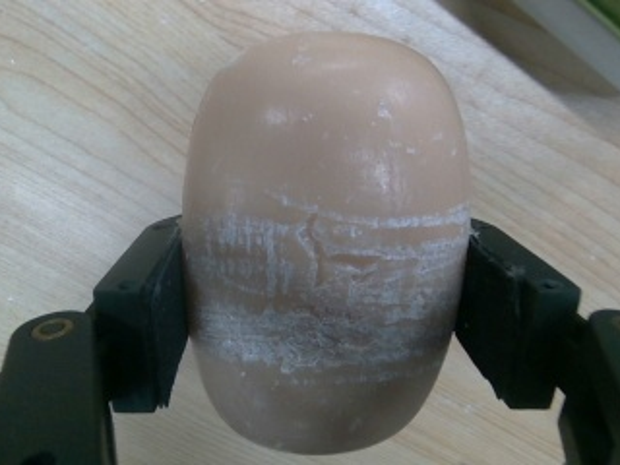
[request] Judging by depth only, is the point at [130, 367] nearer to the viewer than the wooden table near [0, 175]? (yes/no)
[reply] Yes.
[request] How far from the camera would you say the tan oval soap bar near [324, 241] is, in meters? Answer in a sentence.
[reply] The tan oval soap bar near [324, 241] sits 0.070 m from the camera.
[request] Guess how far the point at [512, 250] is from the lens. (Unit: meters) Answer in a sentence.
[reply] The camera sees the point at [512, 250] at a depth of 0.083 m.
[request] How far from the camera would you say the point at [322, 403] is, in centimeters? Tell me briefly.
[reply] The point at [322, 403] is at a depth of 8.0 cm.
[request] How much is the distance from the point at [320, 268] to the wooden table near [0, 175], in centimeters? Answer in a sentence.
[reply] The direct distance between the point at [320, 268] and the wooden table near [0, 175] works out to 11.2 cm.
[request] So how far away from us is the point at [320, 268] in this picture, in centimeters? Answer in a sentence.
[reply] The point at [320, 268] appears at a camera distance of 7.2 cm.
